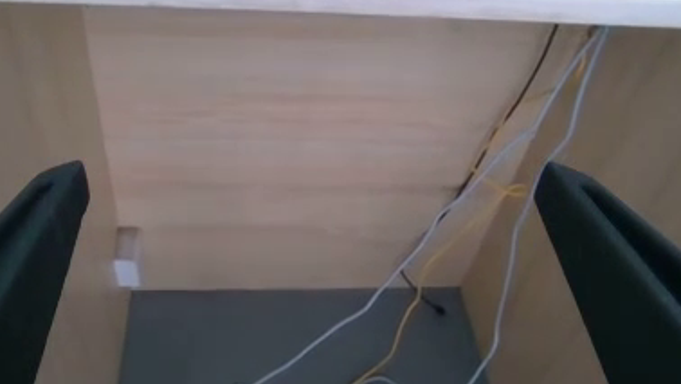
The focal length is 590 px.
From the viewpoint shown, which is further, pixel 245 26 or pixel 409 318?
pixel 409 318

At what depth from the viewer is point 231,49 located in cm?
86.6

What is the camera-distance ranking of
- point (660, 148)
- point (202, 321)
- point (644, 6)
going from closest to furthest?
point (644, 6) < point (660, 148) < point (202, 321)

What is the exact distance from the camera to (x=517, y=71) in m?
0.98

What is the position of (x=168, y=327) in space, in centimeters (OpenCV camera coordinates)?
(-35.5, 27.9, 119.3)

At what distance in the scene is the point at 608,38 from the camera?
0.91m

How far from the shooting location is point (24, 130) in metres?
0.56

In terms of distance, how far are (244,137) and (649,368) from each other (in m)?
0.92

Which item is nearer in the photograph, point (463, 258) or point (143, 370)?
point (143, 370)

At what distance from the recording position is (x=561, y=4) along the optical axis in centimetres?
31.0

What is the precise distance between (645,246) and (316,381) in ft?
3.69

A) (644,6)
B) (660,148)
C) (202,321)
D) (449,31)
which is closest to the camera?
(644,6)

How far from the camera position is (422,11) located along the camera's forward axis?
30.1cm

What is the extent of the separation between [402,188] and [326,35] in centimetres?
36.1

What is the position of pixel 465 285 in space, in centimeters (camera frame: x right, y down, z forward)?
(26.8, 20.5, 133.4)

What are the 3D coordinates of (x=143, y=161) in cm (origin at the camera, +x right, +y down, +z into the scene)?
(-33.6, -5.2, 98.6)

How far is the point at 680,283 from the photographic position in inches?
4.22

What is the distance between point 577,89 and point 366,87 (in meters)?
0.32

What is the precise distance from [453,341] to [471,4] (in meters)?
1.07

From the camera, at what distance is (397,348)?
1247 mm

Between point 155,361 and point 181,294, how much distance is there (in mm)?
156

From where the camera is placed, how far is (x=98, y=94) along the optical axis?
0.88 m

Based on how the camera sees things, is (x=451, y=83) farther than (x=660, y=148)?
Yes
